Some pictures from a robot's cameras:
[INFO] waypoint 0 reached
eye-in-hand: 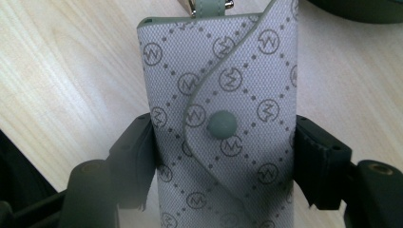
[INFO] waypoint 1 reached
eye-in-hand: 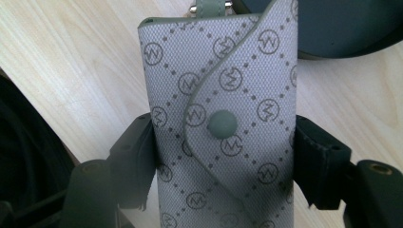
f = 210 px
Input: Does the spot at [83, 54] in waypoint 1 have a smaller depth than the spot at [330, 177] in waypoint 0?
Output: No
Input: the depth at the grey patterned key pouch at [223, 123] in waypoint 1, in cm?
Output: ~7.2 cm
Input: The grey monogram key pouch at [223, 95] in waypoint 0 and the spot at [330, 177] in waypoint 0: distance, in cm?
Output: ~4.4 cm
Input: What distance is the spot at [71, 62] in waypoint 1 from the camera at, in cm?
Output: ~17.1 cm
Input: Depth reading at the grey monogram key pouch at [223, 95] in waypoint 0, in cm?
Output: ~7.2 cm
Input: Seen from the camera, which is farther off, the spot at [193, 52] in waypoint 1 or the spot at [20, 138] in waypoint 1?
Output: The spot at [20, 138] in waypoint 1
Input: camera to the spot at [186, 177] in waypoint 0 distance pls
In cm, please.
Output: ~8.2 cm
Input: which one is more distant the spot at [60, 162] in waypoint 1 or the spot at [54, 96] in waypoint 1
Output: The spot at [60, 162] in waypoint 1
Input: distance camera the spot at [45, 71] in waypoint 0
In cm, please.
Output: ~12.1 cm
